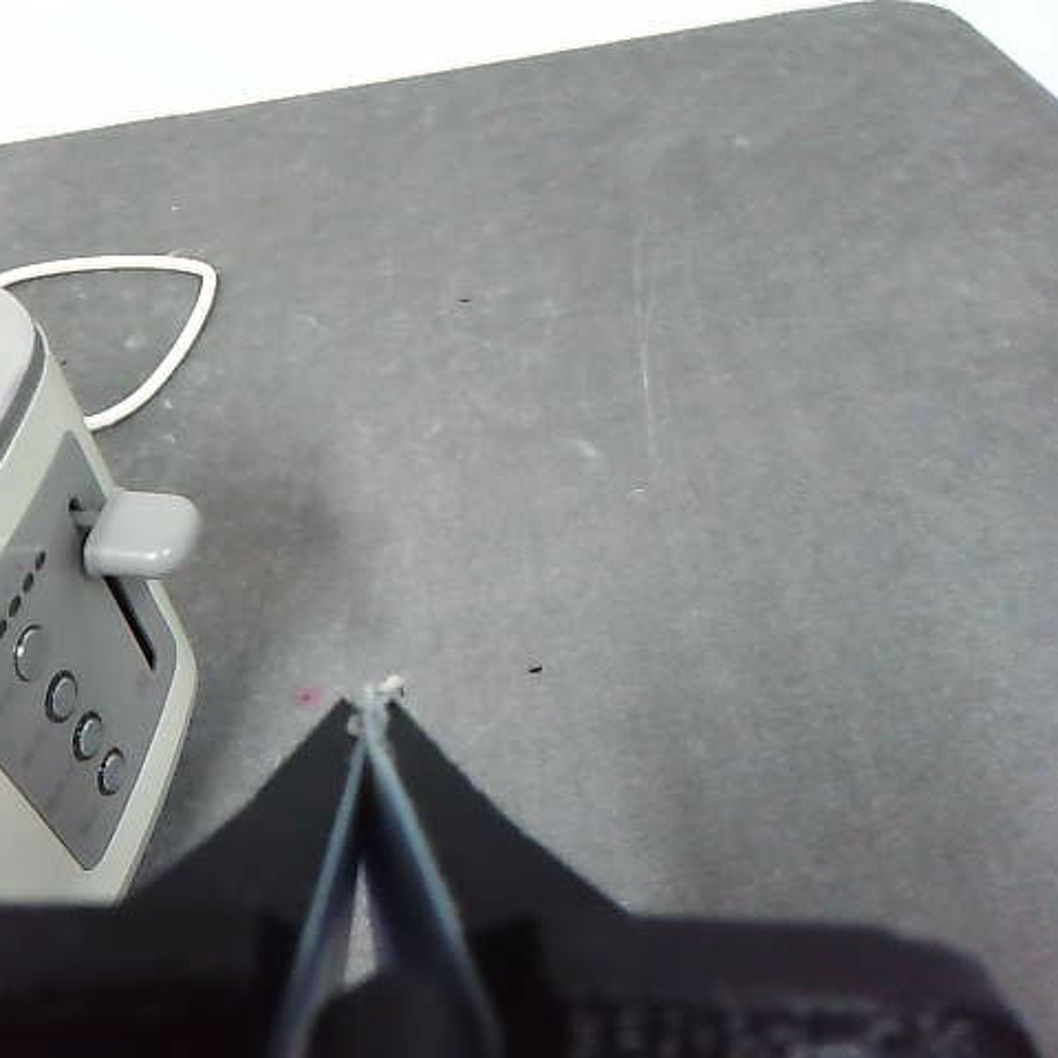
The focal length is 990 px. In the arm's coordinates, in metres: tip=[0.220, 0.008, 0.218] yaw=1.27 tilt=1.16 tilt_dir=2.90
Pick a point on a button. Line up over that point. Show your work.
Button: at (62, 697)
Spot straight below the gripper: below the image
Error right in the image: about -0.101 m
Error up in the image: about 0.084 m
Image right, in the arm's axes = (cos(yaw), sin(yaw)) = (cos(1.27), sin(1.27)) = (0.296, 0.955)
Image up, in the arm's axes = (-sin(yaw), cos(yaw)) = (-0.955, 0.296)
Move = error right * image right + error up * image up = -0.101 * (0.296, 0.955) + 0.084 * (-0.955, 0.296) = (-0.110, -0.072) m
Goal = tip + move = (0.220, 0.008) + (-0.110, -0.072) = (0.110, -0.064) m
Length of the move = sqrt((-0.110)^2 + (-0.072)^2) = 0.131 m
Lined up before moving (within 0.02 m)? 0.131 >= 0.02, so no
